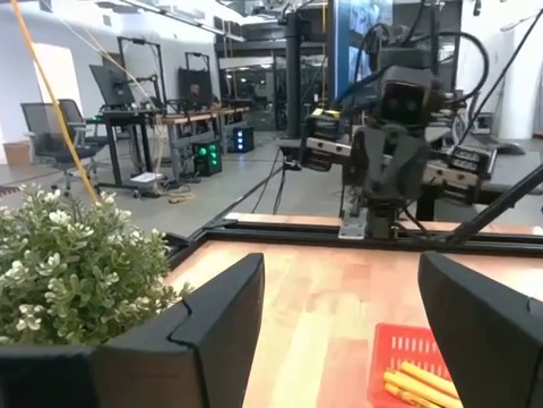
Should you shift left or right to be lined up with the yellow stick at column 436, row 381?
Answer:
right
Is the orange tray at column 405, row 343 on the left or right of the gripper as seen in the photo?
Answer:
right
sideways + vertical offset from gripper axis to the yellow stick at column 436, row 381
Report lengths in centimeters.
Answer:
11.4 cm right, 23.4 cm down
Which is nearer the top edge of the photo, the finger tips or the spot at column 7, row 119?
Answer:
the spot at column 7, row 119
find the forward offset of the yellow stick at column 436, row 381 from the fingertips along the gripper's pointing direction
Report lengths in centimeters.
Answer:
18.8 cm
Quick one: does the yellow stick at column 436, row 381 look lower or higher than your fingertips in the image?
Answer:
lower
